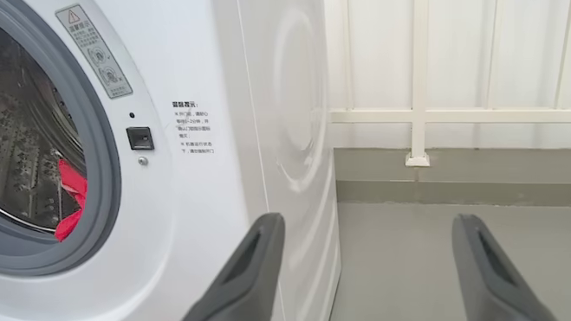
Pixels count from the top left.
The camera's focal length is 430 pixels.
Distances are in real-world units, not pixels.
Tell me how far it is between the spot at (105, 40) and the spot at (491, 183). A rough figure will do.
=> Around 37 inches, point to point.
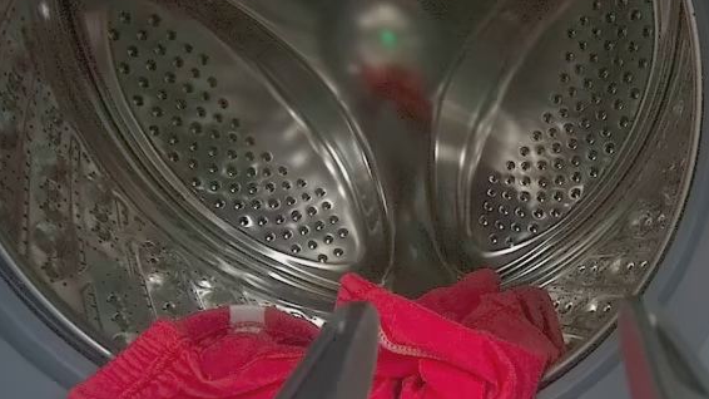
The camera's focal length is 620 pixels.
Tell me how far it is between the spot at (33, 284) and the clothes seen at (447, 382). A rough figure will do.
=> Around 7 inches, point to point.
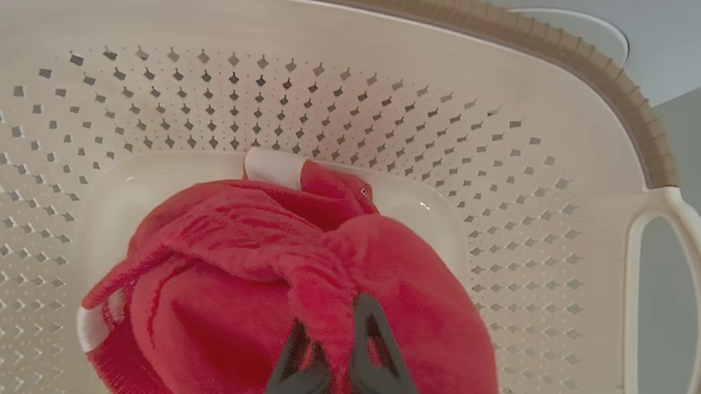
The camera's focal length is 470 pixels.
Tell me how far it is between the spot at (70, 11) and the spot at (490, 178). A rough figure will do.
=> Around 7 inches, point to point.
